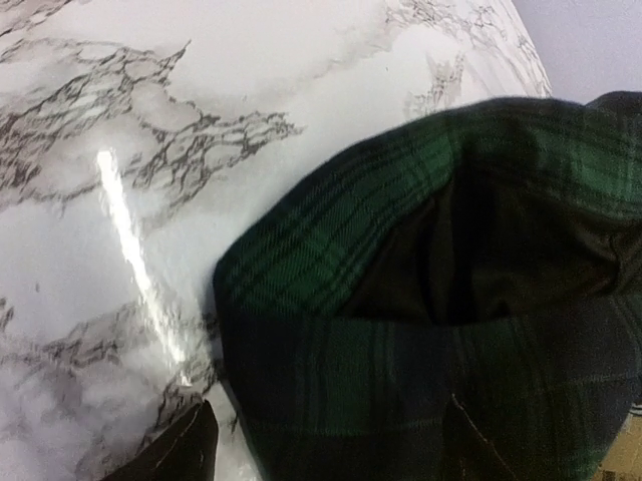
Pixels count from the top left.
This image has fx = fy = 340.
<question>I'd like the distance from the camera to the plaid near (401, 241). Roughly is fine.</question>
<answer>14 centimeters</answer>
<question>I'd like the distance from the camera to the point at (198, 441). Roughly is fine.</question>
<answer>8 centimeters</answer>
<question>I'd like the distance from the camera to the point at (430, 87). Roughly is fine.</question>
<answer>19 centimeters</answer>
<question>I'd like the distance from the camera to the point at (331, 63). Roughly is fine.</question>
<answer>15 centimeters</answer>
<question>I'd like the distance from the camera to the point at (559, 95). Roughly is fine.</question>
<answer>47 centimeters</answer>
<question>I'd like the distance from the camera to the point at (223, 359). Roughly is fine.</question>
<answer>10 centimeters</answer>
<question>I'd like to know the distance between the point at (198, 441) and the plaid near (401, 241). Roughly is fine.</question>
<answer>11 centimeters</answer>
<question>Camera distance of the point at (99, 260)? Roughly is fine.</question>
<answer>8 centimeters</answer>
